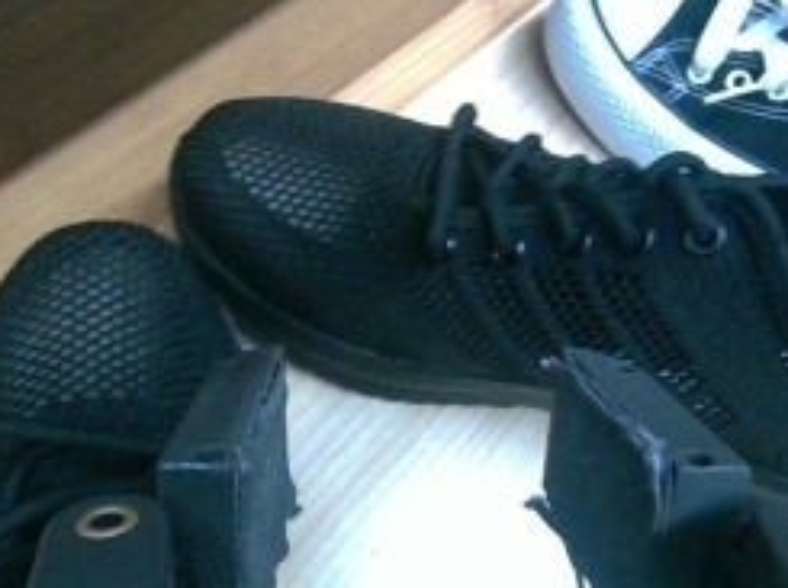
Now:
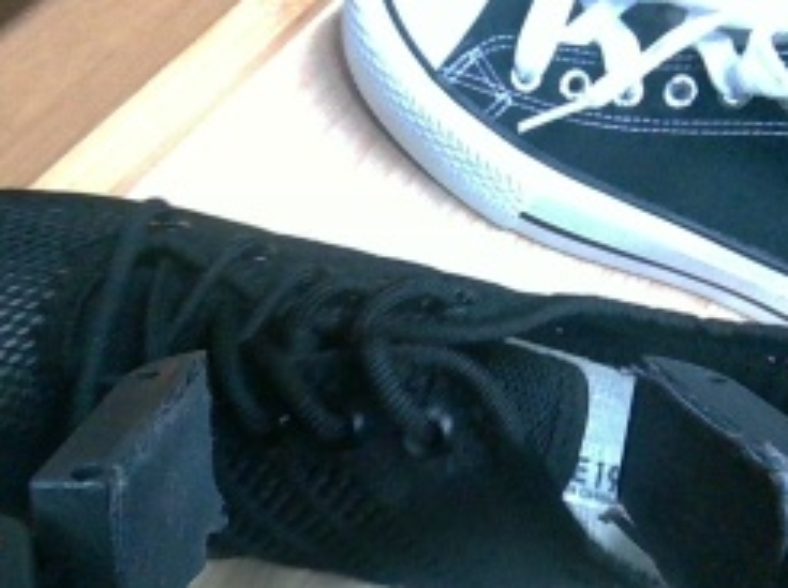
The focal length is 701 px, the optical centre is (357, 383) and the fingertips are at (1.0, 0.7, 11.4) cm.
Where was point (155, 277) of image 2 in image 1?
[470, 153]
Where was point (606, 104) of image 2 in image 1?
[762, 97]
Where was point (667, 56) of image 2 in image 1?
out of view
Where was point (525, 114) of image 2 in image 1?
[696, 100]
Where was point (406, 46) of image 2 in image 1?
[607, 42]
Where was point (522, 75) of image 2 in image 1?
[697, 71]
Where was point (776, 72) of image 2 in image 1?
out of view
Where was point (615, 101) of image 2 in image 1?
[770, 95]
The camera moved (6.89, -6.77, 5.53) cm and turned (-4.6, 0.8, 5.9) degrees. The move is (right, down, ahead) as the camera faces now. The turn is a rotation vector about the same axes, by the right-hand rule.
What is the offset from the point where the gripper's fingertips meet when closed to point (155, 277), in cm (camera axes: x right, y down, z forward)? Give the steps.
Same point in image 1: (470, 153)
Lens distortion: small
Corrected for the turn = (470, 153) rotated by (4.6, -0.8, -5.9) degrees = (435, 79)
Parallax in x = 435 - 155 = 280 px
Pixels from centre = 435 - 357 = 78 px
Depth = (focal length * move right - pixels from centre * move ahead) / parallax = (701 * 6.89 - 78 * 5.53) / 280 = (4829.89 - 431.34) / 280 = 4398.55 / 280 = 15.7 cm
Right of the camera = (x - centre x) * depth / focal length = (155 - 357) * 15.7 / 701 = -4.5 cm
Down from the camera = (y - centre y) * depth / focal length = (277 - 383) * 15.7 / 701 = -2.4 cm
From the fingertips = (right, down, depth) - fingertips = (-4.5, -2.4, 15.7) - (1.0, 0.7, 11.4) = (-5.5, -3.1, 4.3) cm
Would closing now pinch that exact spot? no
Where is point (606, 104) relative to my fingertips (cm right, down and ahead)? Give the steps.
Same point in image 1: (762, 97)
Lens distortion: small
Corrected for the turn = (762, 97) rotated by (4.6, -0.8, -5.9) degrees = (729, -10)
Parallax in x = 729 - 606 = 123 px
Pixels from centre = 729 - 357 = 372 px
Depth = (focal length * move right - pixels from centre * move ahead) / parallax = (701 * 6.89 - 372 * 5.53) / 123 = (4829.89 - 2057.16) / 123 = 2772.73 / 123 = 22.5 cm
Right of the camera = (x - centre x) * depth / focal length = (606 - 357) * 22.5 / 701 = 8.0 cm
Down from the camera = (y - centre y) * depth / focal length = (104 - 383) * 22.5 / 701 = -9.0 cm
From the fingertips = (right, down, depth) - fingertips = (8.0, -9.0, 22.5) - (1.0, 0.7, 11.4) = (7.0, -9.7, 11.1) cm
Would closing now pinch that exact spot? no
